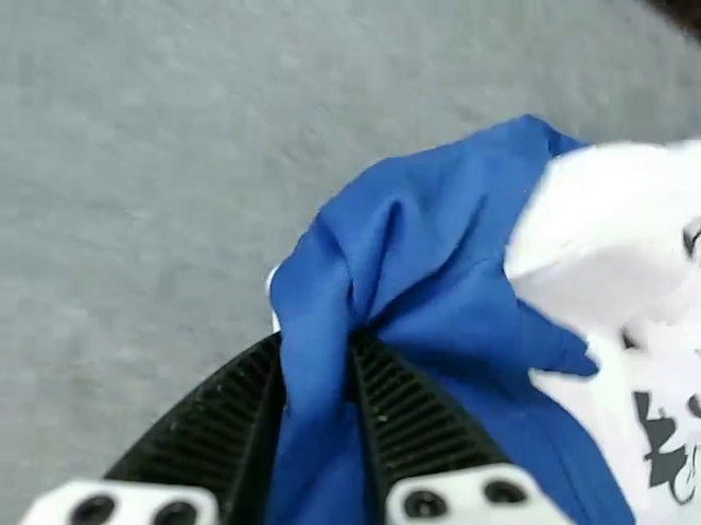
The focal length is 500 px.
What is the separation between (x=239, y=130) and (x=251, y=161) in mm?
17

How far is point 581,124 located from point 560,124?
0.45 inches

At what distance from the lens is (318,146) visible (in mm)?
263

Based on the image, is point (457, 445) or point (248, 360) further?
point (248, 360)

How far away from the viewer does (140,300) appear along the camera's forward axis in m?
0.252

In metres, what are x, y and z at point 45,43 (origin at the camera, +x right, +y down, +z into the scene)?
(-0.152, -0.111, 0.259)

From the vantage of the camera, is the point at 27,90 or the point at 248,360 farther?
the point at 27,90

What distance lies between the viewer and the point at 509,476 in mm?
76

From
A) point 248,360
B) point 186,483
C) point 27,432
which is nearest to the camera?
point 186,483

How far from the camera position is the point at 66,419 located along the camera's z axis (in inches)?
9.64

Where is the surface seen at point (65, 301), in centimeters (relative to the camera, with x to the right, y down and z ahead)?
(-13.6, 2.2, 25.0)

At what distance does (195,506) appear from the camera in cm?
7.1

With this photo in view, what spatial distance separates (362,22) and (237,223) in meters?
0.128

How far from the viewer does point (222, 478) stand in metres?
0.082

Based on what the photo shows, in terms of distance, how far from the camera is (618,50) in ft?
0.905

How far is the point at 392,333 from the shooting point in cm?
13.8

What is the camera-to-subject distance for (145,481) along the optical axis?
7.9 cm

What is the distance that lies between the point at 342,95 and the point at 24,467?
0.244 metres

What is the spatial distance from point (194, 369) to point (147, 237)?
7.1 cm

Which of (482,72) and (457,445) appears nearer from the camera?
(457,445)

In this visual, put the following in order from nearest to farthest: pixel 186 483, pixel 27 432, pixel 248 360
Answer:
pixel 186 483 → pixel 248 360 → pixel 27 432

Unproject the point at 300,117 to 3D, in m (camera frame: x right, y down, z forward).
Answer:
(-0.019, -0.074, 0.263)

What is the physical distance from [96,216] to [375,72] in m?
0.163
